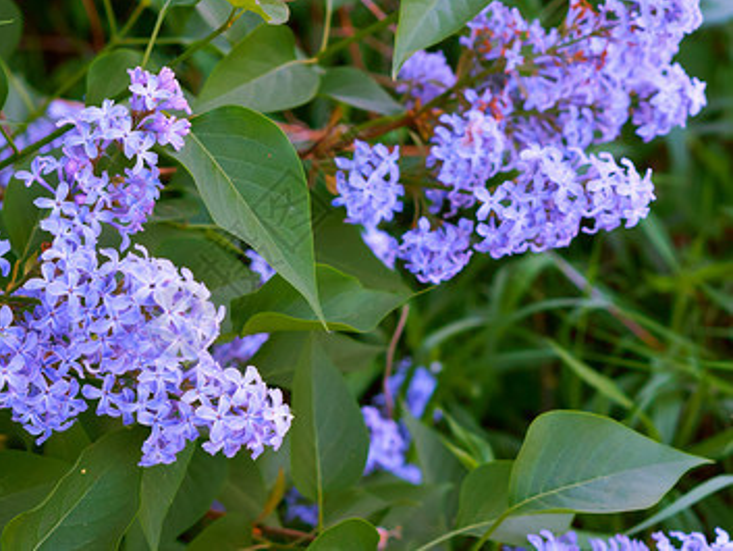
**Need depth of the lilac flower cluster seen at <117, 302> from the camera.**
In this image, the depth of the lilac flower cluster seen at <117, 302> is roughly 0.472 meters.

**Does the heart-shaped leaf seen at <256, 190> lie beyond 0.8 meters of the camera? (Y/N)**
N

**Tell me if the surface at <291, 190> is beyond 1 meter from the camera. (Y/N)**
N

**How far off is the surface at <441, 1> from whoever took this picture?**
The surface at <441, 1> appears at a camera distance of 0.527 meters.

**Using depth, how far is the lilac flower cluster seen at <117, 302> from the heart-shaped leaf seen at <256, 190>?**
The vector from the lilac flower cluster seen at <117, 302> to the heart-shaped leaf seen at <256, 190> has a length of 0.062 meters.

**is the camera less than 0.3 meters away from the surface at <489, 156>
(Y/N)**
N

